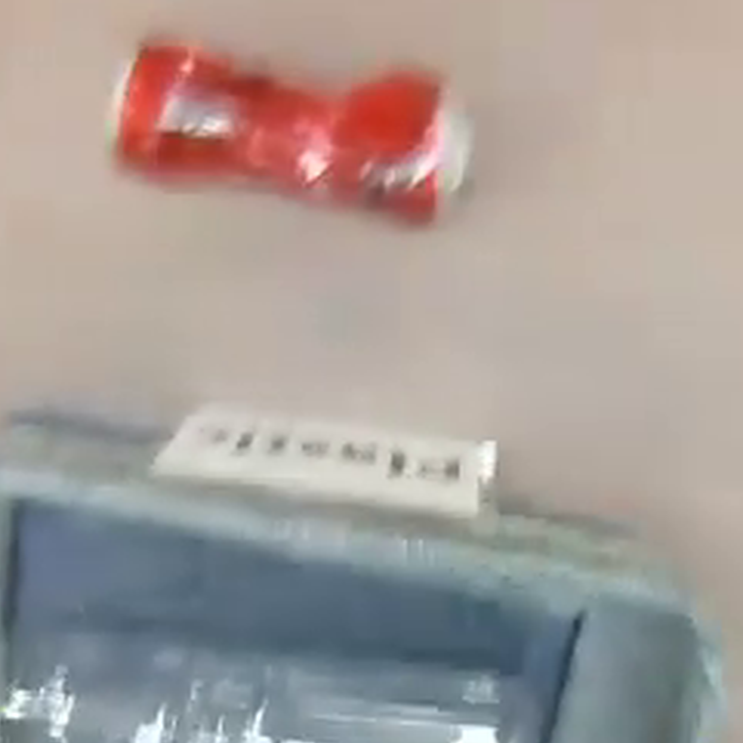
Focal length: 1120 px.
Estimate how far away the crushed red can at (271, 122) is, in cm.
39.5
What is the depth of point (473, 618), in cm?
41.6
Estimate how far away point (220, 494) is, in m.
0.337
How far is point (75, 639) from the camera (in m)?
0.436
